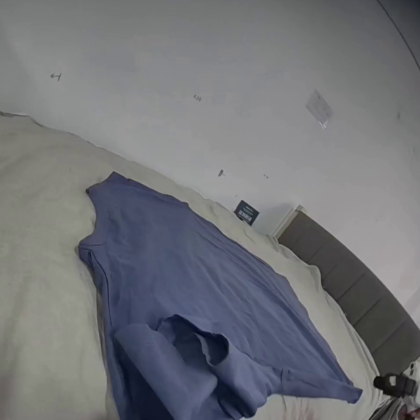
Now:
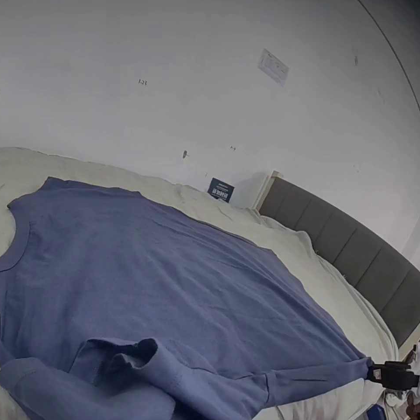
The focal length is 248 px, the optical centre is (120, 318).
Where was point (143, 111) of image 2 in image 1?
[191, 125]
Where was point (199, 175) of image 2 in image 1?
[229, 195]
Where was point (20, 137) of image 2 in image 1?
[72, 123]
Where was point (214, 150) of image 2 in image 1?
[248, 174]
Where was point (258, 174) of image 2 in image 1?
[283, 205]
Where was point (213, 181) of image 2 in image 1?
[241, 203]
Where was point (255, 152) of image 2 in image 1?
[285, 184]
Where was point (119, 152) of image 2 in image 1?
[161, 158]
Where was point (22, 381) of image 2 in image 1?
[137, 329]
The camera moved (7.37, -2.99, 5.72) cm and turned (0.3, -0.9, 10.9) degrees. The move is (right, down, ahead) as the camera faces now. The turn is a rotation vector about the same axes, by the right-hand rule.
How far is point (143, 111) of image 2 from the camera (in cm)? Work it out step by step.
Same point in image 1: (191, 125)
Lens distortion: too large to triangulate
Depth ≈ 89.5 cm
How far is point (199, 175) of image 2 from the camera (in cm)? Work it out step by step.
Same point in image 1: (229, 195)
Lens distortion: too large to triangulate
Depth ≈ 118.5 cm
